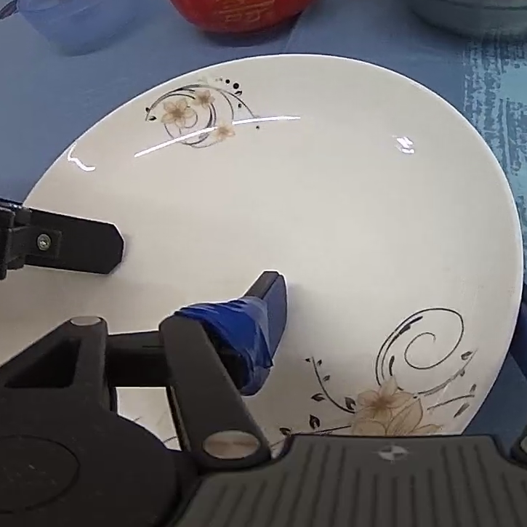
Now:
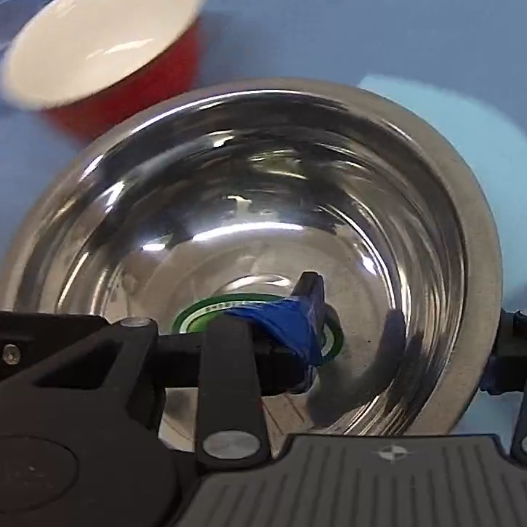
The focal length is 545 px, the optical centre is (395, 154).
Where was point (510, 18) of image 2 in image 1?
out of view
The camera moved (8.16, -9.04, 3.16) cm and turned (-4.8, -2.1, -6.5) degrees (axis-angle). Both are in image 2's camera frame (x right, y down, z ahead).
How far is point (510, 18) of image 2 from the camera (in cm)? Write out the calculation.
In image 1: out of view, so can't triangulate
Depth by eye ≈ 29.7 cm
